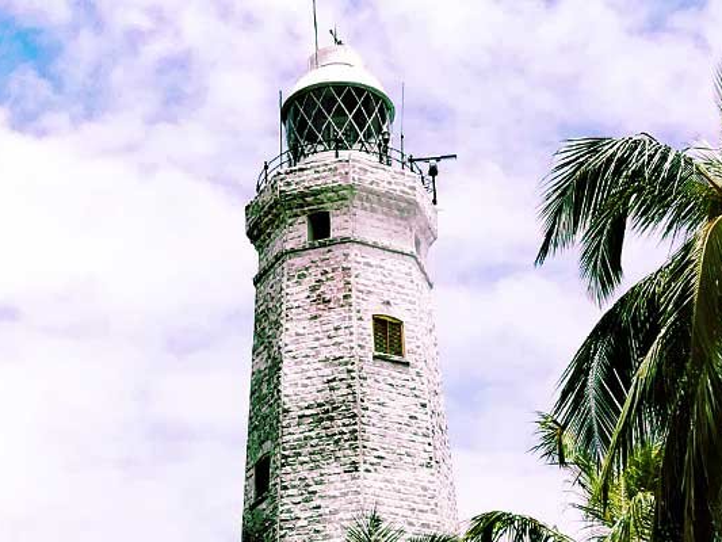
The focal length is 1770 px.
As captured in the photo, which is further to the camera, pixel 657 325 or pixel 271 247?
pixel 271 247

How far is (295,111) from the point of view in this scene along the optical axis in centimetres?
3621

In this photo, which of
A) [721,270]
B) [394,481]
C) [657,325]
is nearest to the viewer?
[721,270]

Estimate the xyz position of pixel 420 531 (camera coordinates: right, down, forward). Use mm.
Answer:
(1039, 4536, 30863)

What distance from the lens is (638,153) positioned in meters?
16.9

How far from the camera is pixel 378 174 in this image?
112ft

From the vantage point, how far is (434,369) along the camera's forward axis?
33483 mm

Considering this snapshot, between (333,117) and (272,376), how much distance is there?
593 cm

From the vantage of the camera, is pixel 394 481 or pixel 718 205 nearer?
pixel 718 205

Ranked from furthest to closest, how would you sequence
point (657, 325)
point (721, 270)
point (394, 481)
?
point (394, 481), point (657, 325), point (721, 270)

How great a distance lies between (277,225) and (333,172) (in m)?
1.60

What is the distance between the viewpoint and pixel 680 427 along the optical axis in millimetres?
15935

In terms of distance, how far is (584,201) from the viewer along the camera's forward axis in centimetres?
1720

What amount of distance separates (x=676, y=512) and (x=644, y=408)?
1.01 m

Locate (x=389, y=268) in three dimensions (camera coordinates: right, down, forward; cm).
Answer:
(54, -4, 3359)

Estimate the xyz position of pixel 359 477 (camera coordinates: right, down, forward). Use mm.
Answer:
(-21, 3564, 30629)

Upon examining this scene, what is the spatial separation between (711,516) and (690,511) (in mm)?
283

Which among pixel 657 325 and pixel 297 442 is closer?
pixel 657 325

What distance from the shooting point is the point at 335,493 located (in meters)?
30.7

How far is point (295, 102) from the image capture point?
1427 inches

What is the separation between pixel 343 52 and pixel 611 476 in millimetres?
18270

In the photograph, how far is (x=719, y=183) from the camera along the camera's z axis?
16.2 metres

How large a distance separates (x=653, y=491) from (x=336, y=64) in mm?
19807
